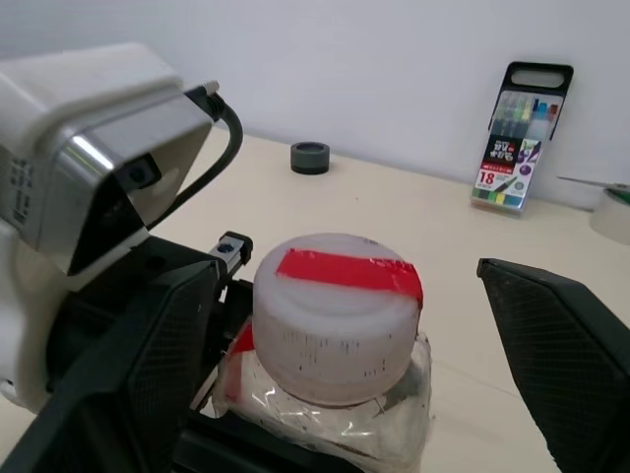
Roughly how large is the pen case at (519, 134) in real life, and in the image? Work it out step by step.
Real size: about 21.2 cm
Edge pixels: (496, 209), (542, 64)
Size in the image = sqrt((542 - 496)^2 + (209 - 64)^2) = 152 px
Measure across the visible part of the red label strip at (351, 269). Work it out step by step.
Real size: about 3.3 cm
Edge pixels: (283, 257), (421, 283)
Size in the image = sqrt((421 - 283)^2 + (283 - 257)^2) = 140 px
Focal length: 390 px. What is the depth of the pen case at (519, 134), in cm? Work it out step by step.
Depth = focal length * real size / size in the image = 390 * 21.2 / 152 = 54.4 cm
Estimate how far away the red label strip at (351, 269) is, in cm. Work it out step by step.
Depth = focal length * real size / size in the image = 390 * 3.3 / 140 = 9.2 cm
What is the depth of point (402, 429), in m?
0.092
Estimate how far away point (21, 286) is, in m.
0.099
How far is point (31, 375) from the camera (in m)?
0.112
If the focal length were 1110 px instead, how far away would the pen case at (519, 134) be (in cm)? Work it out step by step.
Depth = focal length * real size / size in the image = 1110 * 21.2 / 152 = 154.8 cm
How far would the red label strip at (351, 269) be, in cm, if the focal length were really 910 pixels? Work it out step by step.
Depth = focal length * real size / size in the image = 910 * 3.3 / 140 = 21.4 cm
